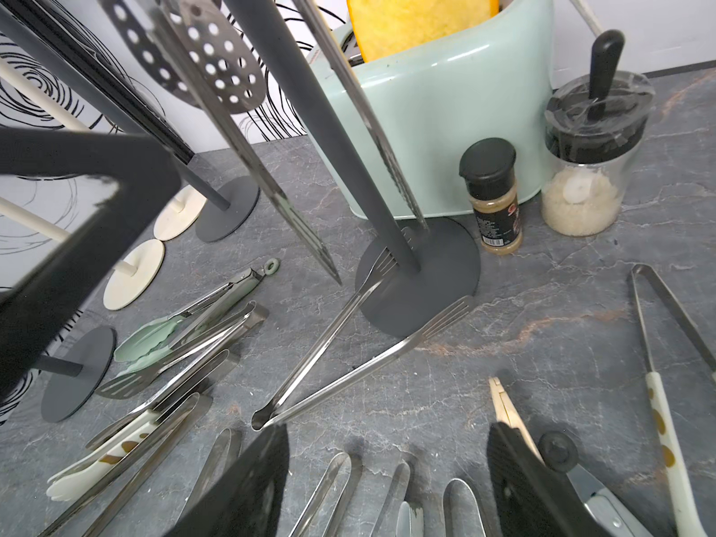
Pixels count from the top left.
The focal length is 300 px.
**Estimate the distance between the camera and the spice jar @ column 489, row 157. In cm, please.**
22.4

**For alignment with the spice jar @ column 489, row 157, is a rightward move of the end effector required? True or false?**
true

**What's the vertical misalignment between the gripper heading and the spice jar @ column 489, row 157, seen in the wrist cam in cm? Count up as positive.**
5.6

